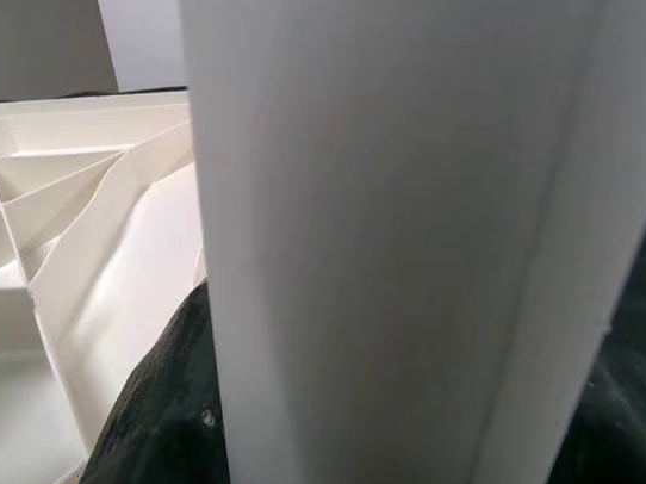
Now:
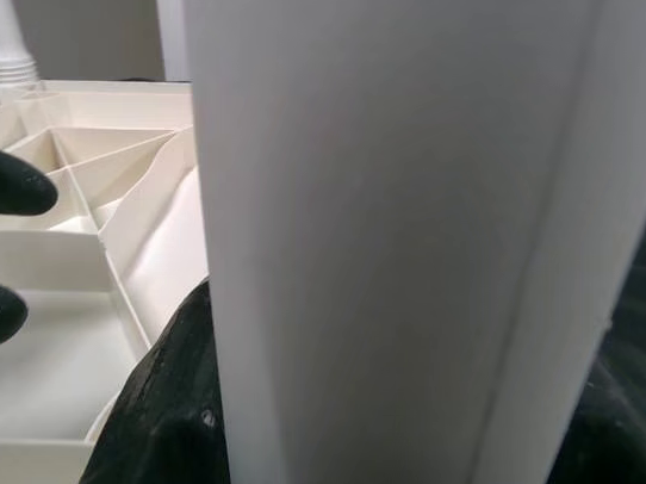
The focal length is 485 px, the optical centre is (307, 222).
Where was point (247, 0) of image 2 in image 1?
out of view
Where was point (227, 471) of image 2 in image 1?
on the gripper
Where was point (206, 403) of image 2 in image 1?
on the gripper
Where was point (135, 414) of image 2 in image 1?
on the gripper
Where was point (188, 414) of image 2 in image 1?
on the gripper
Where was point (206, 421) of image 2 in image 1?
on the gripper
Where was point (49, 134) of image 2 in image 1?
out of view
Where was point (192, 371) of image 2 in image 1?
on the gripper
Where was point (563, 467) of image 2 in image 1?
on the gripper
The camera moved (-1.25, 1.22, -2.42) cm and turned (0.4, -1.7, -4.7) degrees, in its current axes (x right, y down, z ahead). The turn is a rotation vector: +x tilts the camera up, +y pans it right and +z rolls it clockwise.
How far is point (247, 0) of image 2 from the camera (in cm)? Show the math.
Same point in image 1: out of view, so can't triangulate
Estimated depth ≈ 4.8 cm
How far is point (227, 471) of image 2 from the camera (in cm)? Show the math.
Same point in image 1: it moves with the camera, so can't triangulate
Estimated depth ≈ 5.9 cm
